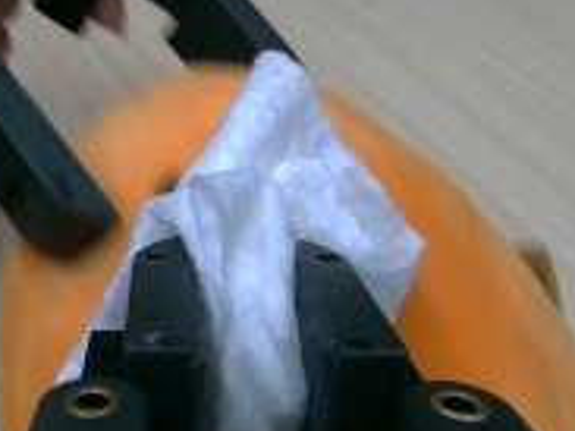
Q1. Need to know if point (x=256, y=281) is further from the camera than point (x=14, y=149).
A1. nope

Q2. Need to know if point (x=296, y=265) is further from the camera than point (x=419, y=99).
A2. nope

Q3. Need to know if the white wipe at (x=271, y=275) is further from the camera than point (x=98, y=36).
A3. nope

